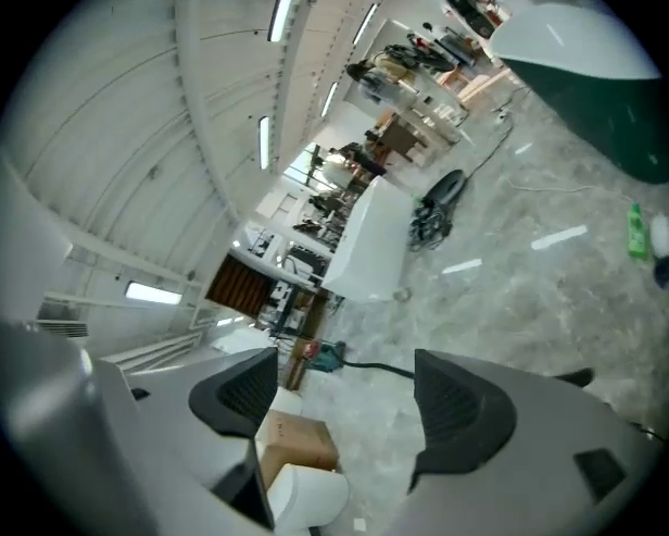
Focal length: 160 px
Q: At what distance from the camera does the vacuum cleaner at pixel x=326, y=360 appear (feet)? Roughly is fine. Just the number.
A: 6
Q: How far back from the lens is the point at x=461, y=195 (feet)? Roughly is fine. Just the number.
A: 4
Q: Which one's nearer, the point at x=249, y=285 or the point at x=456, y=173?
A: point at x=456, y=173
Q: What's nearer the camera in this picture, the point at x=212, y=345 or the point at x=194, y=245?
A: point at x=194, y=245
Q: Work out how far the point at x=450, y=265 is from the camera's viewpoint. [feet] Roughly is fine. Just the number.
A: 3
Q: Length of the straight line joining the vacuum cleaner at pixel x=326, y=360 and the point at x=194, y=245 (feet)? Roughly is fine. Just the number.
A: 10
Q: Say the depth of the point at x=406, y=217. [feet] Roughly is fine. Just the number.
A: 6
